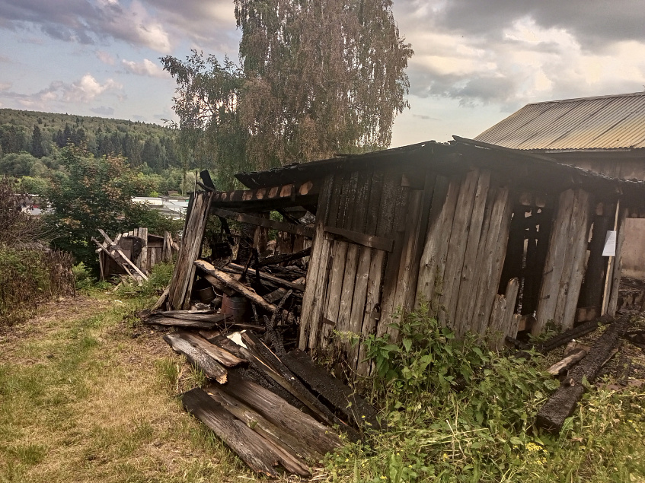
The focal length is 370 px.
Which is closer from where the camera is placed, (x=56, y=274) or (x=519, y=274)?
(x=519, y=274)

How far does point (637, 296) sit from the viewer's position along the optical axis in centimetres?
749

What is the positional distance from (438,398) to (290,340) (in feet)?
9.73

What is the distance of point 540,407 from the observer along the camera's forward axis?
3.41 metres

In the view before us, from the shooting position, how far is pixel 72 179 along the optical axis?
15555 mm

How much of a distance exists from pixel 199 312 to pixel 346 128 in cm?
1223

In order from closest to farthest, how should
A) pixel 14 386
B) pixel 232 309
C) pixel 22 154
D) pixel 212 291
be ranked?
1. pixel 14 386
2. pixel 232 309
3. pixel 212 291
4. pixel 22 154

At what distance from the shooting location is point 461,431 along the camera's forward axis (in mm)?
3189

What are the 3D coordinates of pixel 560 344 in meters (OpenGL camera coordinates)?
(3.15, -1.36, -4.85)

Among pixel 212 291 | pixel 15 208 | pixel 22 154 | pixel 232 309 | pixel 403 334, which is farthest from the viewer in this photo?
pixel 22 154

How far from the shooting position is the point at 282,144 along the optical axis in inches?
687

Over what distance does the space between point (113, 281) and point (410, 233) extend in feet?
38.7

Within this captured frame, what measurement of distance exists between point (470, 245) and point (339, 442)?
256cm

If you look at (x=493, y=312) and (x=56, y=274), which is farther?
(x=56, y=274)

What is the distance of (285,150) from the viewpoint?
58.3ft

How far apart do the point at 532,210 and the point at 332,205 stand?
3125 millimetres

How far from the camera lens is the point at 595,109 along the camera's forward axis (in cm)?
1256

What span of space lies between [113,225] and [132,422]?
13.2 meters

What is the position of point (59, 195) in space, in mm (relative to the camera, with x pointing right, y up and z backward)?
(-10681, 1888, -14867)

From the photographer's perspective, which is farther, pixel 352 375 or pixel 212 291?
pixel 212 291

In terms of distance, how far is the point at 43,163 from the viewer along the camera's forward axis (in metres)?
77.3

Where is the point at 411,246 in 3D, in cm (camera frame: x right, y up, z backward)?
(98, -5, -401)

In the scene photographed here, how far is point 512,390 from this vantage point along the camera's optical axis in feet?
11.9
